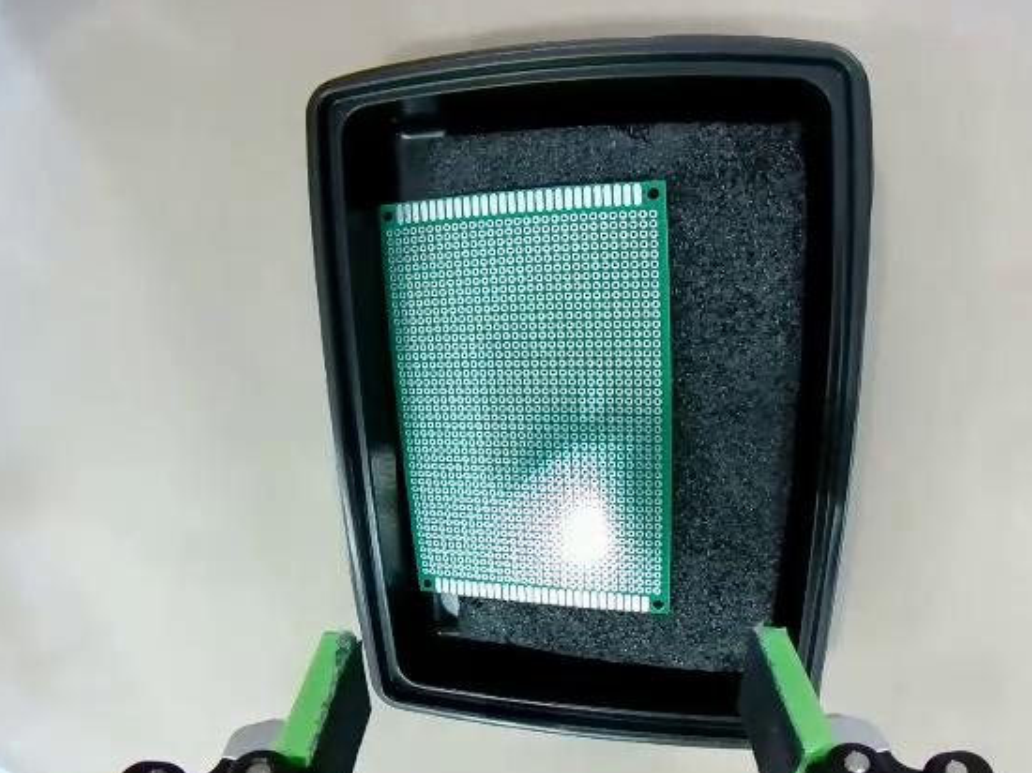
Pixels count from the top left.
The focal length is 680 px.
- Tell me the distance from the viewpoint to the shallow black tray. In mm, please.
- 147 millimeters
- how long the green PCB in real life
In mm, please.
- 121 millimeters
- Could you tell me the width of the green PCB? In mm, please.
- 78 millimeters
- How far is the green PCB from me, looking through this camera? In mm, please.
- 186 millimeters
